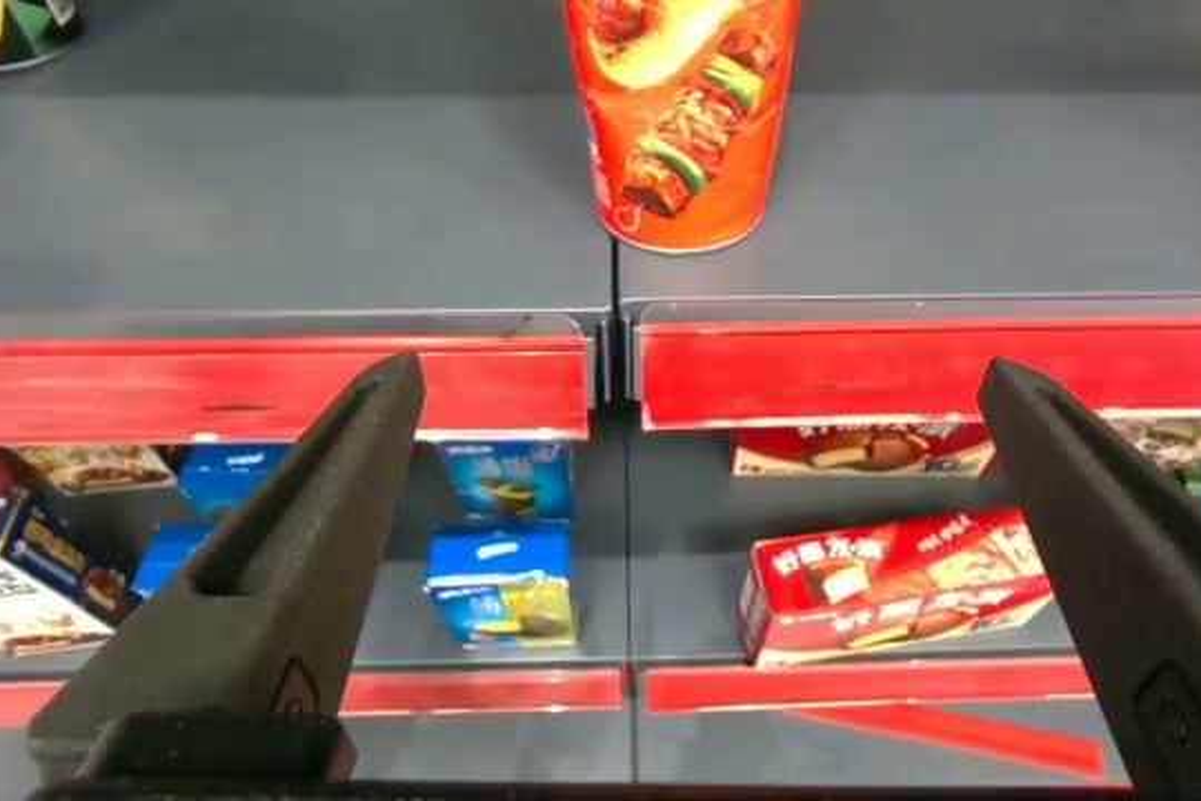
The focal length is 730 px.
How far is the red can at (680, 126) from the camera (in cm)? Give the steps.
True size: about 6.9 cm
Edge pixels: (590, 126), (781, 126)
Size in pixels = 781 - 590 = 191 px
Distance = focal length * true size / size in pixels = 730 * 6.9 / 191 = 26.4 cm
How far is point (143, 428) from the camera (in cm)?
26.8
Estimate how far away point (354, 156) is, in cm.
31.6
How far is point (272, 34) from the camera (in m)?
0.373
